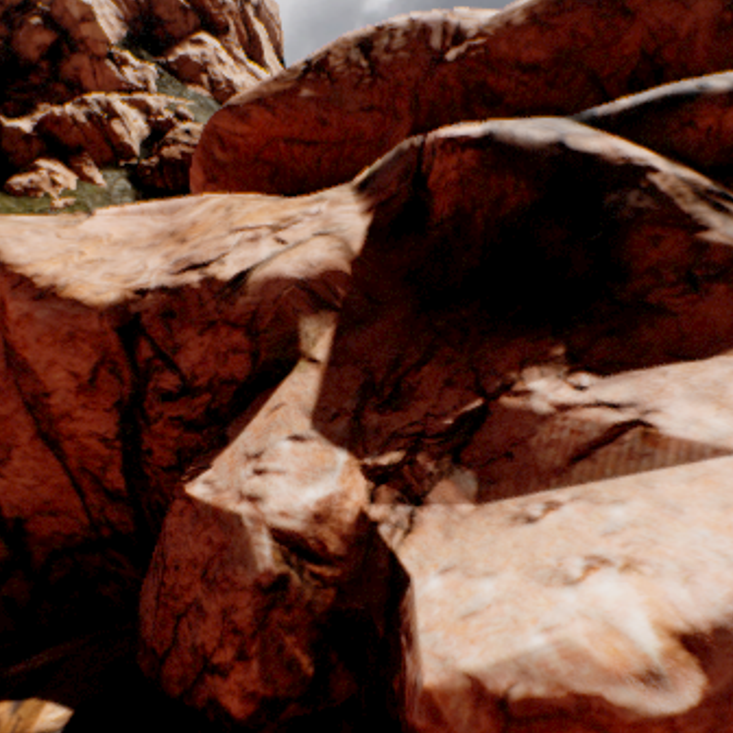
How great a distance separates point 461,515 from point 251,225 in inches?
390

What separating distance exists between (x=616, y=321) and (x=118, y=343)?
423 inches

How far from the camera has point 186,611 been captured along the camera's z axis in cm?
1156

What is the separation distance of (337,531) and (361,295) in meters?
6.41

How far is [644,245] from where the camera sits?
14.0 m

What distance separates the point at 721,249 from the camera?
1349 centimetres

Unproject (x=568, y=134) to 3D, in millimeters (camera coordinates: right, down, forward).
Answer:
(4407, -5065, 16187)

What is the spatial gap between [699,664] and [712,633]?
0.43m

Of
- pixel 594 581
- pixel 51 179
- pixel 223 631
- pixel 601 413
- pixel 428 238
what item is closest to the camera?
pixel 594 581

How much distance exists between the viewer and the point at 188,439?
15.2 meters

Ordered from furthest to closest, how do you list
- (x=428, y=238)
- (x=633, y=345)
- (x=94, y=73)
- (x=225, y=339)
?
(x=94, y=73) → (x=428, y=238) → (x=225, y=339) → (x=633, y=345)

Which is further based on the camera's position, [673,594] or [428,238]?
[428,238]

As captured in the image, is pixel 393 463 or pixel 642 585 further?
pixel 393 463

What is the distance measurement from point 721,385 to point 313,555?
7118 mm

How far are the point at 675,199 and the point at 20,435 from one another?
1589cm

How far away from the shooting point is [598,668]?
720cm

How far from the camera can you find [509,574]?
9357 millimetres

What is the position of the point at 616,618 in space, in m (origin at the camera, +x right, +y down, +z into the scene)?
(2.73, 2.80, 7.66)

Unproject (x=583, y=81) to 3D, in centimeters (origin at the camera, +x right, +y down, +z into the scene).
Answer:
(585, -767, 2010)

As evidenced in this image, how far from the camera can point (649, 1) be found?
19.3 metres

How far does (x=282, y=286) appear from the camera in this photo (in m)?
15.2

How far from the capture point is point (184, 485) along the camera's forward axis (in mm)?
12463

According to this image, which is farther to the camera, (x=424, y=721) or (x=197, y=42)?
(x=197, y=42)
